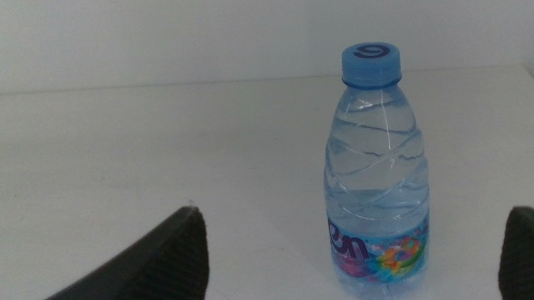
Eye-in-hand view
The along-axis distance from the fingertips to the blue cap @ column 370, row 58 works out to 14 cm.
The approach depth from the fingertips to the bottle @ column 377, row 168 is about 14 cm.
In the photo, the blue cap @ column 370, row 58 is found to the right of the gripper.
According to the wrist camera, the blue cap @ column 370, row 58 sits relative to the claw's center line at 1 cm up.
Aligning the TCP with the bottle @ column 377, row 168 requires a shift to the right.
